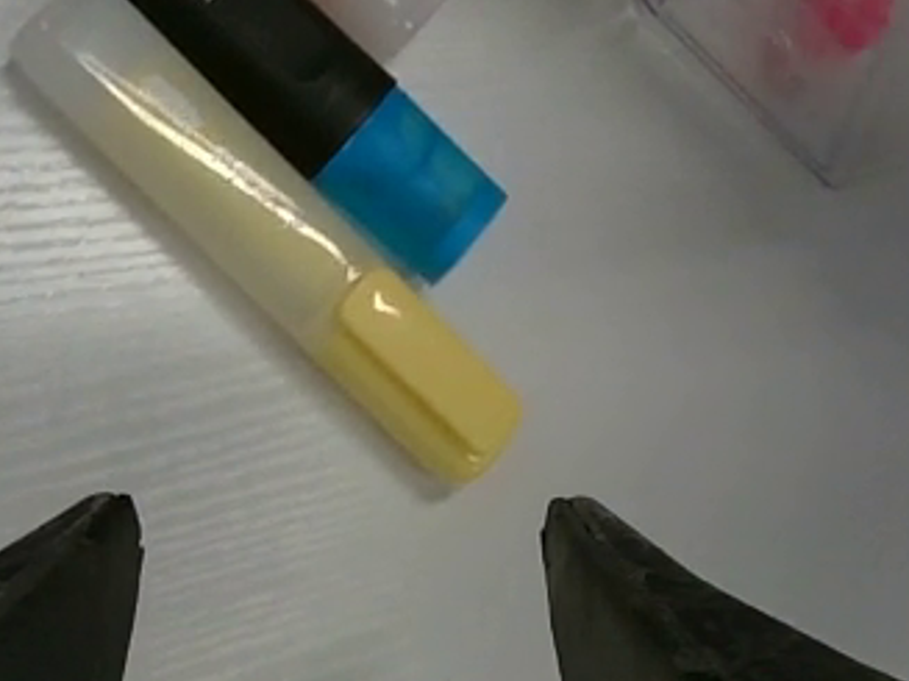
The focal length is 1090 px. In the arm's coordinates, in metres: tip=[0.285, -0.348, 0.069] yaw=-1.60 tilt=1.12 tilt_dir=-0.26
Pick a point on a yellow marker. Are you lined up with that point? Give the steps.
Yellow marker: pixel (98, 62)
Spot straight below the gripper: (221, 538)
Gap right in the picture ≈ -0.027 m
Gap up in the picture ≈ 0.082 m
Picture right, in the arm's axes = (cos(yaw), sin(yaw)) = (cos(-1.60), sin(-1.60)) = (-0.029, -1.000)
Picture up, in the arm's axes = (-sin(yaw), cos(yaw)) = (1.000, -0.029)
Move = gap right × picture right + gap up × picture up = -0.027 × (-0.029, -1.000) + 0.082 × (1.000, -0.029) = (0.083, 0.025) m
Goal = tip + move = (0.285, -0.348) + (0.083, 0.025) = (0.368, -0.323) m
Distance to move = √(0.083² + 0.025²) = 0.087 m
Lined up (within 0.02 m)? 0.087 ≥ 0.02, so no
